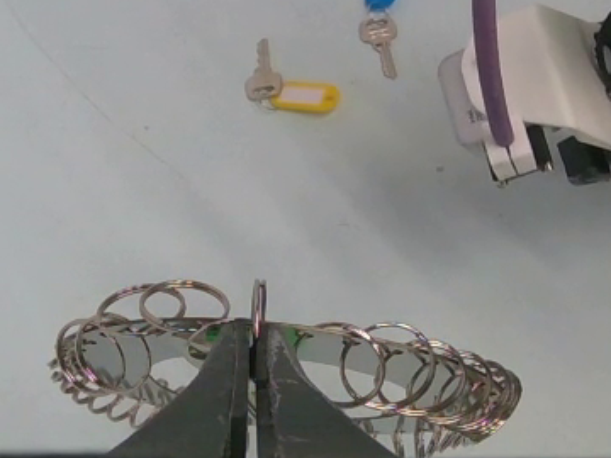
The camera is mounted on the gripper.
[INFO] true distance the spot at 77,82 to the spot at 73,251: 0.137 metres
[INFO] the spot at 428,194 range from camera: 0.416 metres
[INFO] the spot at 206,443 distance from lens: 0.082 metres
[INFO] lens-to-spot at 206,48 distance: 0.480 metres
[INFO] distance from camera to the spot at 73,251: 0.412 metres
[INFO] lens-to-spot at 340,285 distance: 0.392 metres
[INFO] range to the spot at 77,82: 0.474 metres
